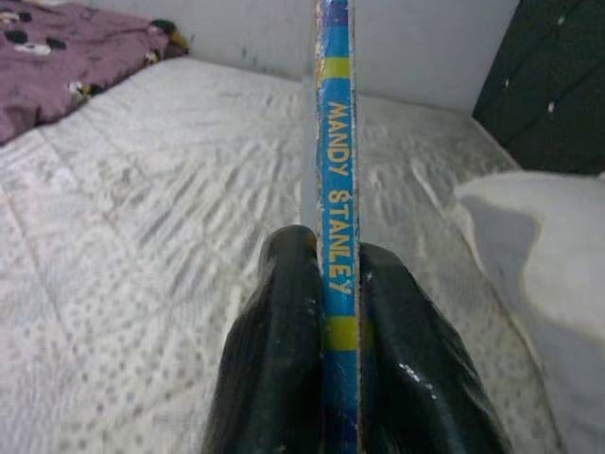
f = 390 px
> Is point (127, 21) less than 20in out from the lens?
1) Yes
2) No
2
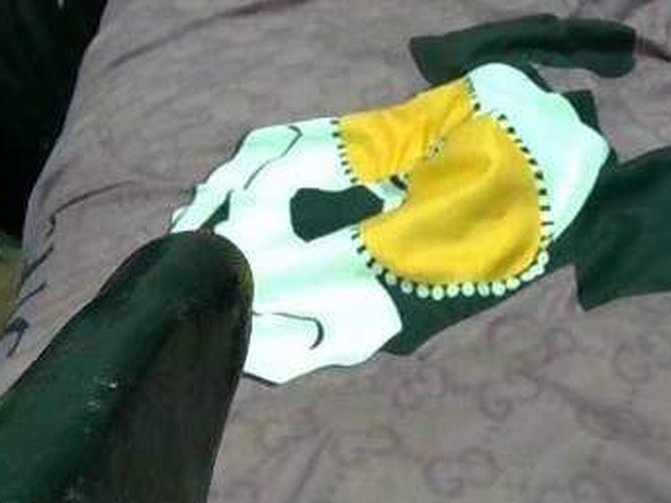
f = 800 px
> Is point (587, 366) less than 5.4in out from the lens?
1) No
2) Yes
1
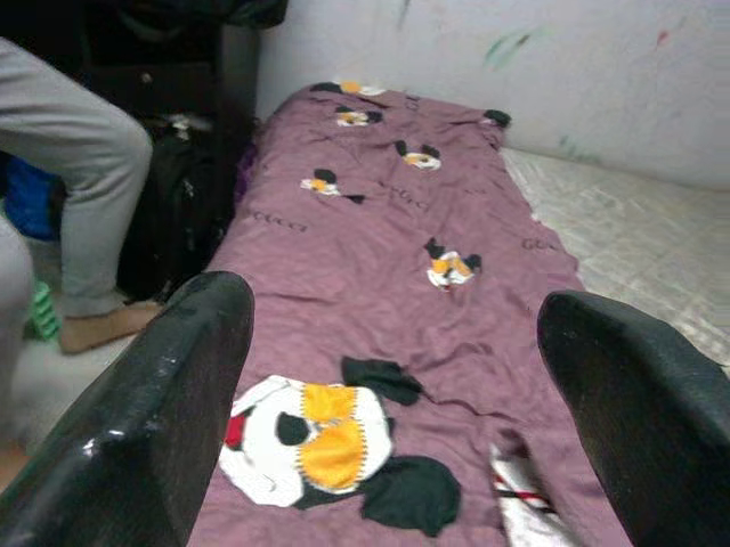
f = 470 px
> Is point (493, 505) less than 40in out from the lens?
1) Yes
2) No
1
